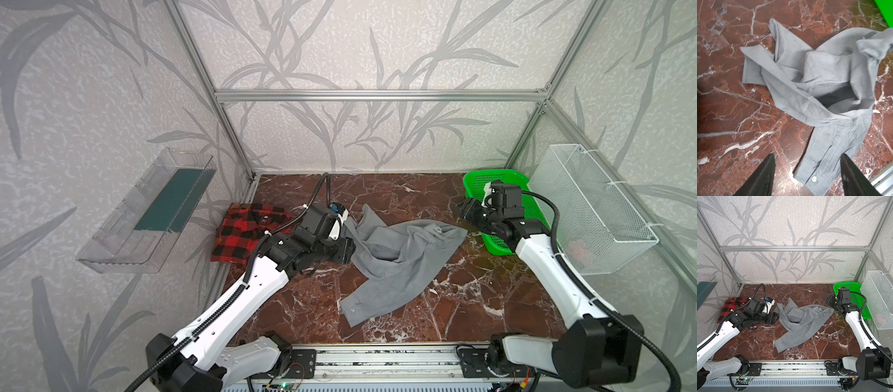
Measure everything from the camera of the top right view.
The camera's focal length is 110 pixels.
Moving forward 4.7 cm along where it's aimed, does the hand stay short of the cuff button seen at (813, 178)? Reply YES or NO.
YES
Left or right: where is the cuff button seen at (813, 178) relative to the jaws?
right
